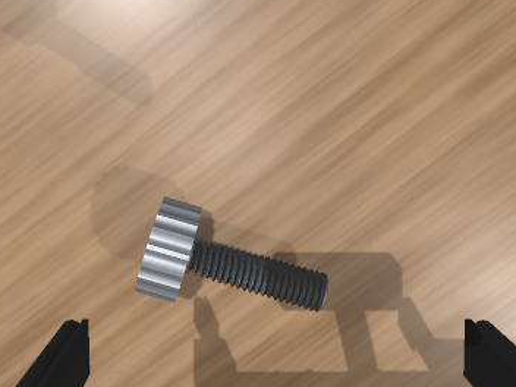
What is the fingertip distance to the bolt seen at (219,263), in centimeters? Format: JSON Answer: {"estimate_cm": 12}
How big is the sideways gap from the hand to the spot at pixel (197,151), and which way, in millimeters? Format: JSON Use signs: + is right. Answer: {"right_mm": -31}
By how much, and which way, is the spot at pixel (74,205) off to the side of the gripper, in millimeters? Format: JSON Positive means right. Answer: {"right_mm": -98}
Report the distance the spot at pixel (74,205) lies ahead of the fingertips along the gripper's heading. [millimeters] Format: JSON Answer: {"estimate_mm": 145}
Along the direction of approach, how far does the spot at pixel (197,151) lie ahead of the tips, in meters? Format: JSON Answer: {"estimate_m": 0.15}
